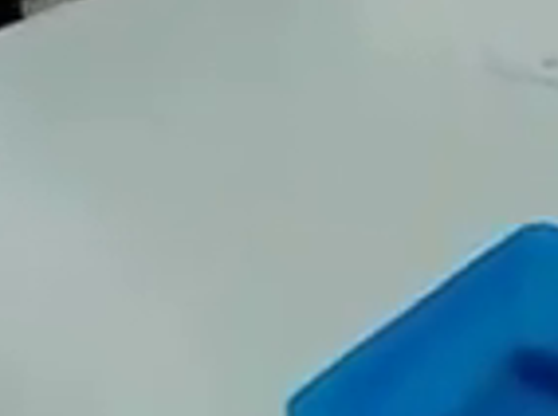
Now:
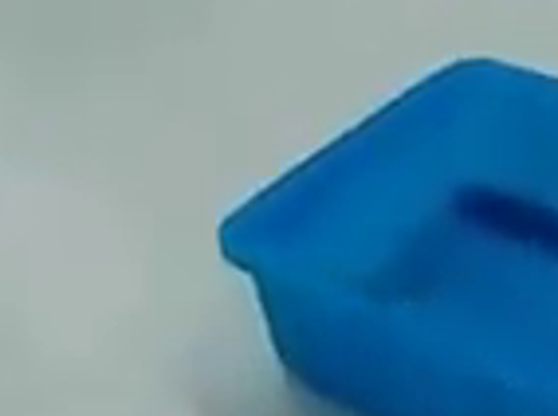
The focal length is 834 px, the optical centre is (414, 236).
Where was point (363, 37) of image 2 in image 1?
[420, 158]
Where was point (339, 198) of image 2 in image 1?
[403, 370]
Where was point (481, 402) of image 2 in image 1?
out of view
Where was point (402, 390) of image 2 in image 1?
out of view
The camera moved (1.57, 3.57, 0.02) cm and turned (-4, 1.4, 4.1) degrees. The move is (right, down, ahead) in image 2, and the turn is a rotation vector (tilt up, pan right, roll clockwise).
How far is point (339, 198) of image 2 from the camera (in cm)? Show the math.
In image 1: (403, 370)
Lens distortion: small
Corrected for the turn = (403, 370) rotated by (4, -1.4, -4.1) degrees = (390, 312)
Disparity in y = 312 - 198 = 114 px
Pixels from centre = 312 - 236 = 76 px
Depth = (focal length * move down - pixels from centre * move ahead) / disparity = (834 * 3.57 - 76 * 0.02) / 114 = (2977.38 - 1.52) / 114 = 2975.86 / 114 = 26.1 cm
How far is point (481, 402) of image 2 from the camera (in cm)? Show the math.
In image 1: out of view, so can't triangulate
Estimated depth ≈ 19.0 cm
